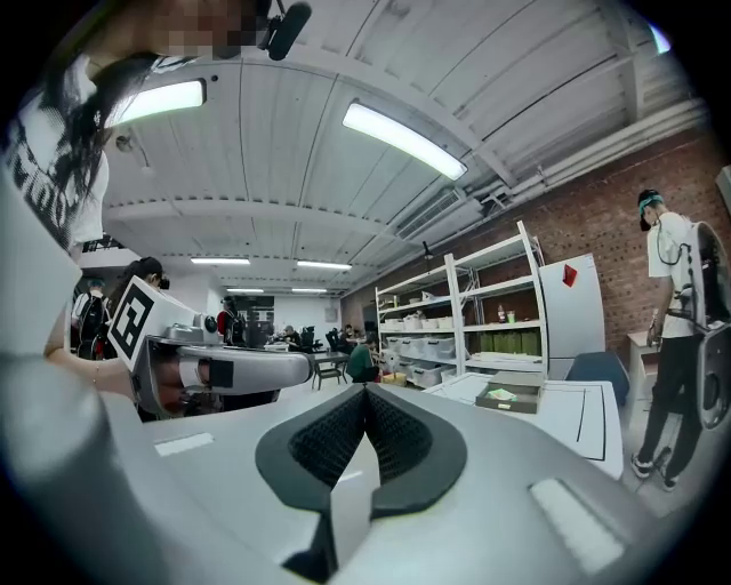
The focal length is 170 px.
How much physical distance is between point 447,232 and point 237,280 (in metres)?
6.214

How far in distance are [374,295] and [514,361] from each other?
415.4 centimetres

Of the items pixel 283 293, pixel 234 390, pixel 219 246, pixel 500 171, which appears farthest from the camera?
pixel 283 293

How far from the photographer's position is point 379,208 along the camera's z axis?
252.3cm

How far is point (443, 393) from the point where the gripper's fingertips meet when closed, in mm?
827

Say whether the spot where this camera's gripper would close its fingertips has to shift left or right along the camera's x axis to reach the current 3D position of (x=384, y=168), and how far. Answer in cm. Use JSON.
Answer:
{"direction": "right", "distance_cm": 24.1}

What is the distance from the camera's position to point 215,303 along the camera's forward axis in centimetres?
450.6

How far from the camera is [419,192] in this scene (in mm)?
2166

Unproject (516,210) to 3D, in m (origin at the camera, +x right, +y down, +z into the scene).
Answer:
(2.104, -1.192, 1.768)

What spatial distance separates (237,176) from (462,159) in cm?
262.5

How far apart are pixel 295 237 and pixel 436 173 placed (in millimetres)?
2665

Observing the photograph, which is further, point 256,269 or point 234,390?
point 256,269

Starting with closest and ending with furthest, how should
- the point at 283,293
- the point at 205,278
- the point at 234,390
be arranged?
the point at 234,390 < the point at 205,278 < the point at 283,293

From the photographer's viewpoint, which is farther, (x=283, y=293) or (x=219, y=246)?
(x=283, y=293)

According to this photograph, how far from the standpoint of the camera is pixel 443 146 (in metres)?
1.410

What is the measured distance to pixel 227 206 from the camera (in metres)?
1.842

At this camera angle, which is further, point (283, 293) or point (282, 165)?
point (283, 293)

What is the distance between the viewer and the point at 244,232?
2.698 meters

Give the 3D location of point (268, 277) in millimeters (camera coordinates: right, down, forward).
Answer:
(-3144, -655, 5219)

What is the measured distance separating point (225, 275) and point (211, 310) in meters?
1.167

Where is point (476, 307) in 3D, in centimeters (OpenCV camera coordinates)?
(168.7, 16.5, 231.8)

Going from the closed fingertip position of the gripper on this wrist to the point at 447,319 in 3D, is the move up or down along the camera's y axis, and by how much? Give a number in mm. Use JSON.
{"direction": "down", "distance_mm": 254}

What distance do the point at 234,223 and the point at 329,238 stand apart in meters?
1.770

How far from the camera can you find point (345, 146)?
4.710 ft

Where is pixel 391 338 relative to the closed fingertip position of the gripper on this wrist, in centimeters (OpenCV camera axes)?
(49.2, 71.1, 295.9)

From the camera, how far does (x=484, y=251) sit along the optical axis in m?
1.701

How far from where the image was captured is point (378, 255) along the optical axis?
4.326m
